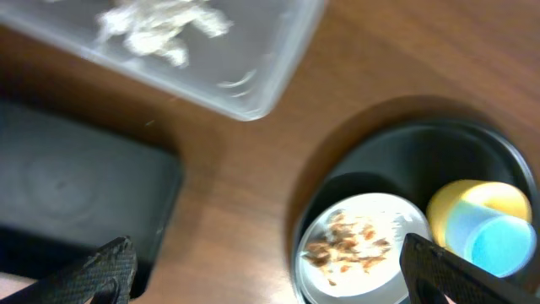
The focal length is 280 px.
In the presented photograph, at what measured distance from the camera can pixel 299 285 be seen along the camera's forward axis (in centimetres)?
36.1

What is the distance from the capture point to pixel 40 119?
0.992 feet

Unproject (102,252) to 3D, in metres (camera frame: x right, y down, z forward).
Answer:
(-0.048, 0.029, 0.078)

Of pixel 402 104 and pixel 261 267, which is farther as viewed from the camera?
pixel 261 267

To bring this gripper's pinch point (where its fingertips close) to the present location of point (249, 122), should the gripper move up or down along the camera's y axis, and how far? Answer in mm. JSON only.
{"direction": "up", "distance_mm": 70}

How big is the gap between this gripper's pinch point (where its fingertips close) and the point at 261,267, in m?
0.307

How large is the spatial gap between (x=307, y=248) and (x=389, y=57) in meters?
0.262

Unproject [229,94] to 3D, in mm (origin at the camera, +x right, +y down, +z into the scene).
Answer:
(-48, -68, 318)

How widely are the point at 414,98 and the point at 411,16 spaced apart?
0.098 metres

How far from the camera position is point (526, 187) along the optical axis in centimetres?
37.9

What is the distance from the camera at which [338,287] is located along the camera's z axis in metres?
0.383

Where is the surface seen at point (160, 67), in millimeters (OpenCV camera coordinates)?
(-123, -95, 303)

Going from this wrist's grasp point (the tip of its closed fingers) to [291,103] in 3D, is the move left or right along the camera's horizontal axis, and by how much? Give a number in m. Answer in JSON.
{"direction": "right", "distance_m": 0.026}

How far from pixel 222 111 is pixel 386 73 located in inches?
8.12

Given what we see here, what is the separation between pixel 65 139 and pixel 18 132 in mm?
48

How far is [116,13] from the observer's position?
0.928 ft

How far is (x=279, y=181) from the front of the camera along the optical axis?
35.2 cm

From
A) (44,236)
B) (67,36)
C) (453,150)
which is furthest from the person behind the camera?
(453,150)

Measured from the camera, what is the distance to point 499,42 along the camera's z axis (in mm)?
347

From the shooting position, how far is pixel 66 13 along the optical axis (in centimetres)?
27.8

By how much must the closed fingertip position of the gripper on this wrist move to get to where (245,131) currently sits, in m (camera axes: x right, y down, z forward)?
(-0.029, -0.060, 0.237)

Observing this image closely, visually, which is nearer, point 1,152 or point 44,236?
point 1,152

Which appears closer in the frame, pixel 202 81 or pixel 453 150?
pixel 202 81

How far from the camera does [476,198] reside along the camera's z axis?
1.097 ft

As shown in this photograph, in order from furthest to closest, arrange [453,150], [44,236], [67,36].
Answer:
[453,150]
[44,236]
[67,36]

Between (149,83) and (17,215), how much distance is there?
0.740 feet

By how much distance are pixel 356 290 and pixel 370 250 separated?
6.9cm
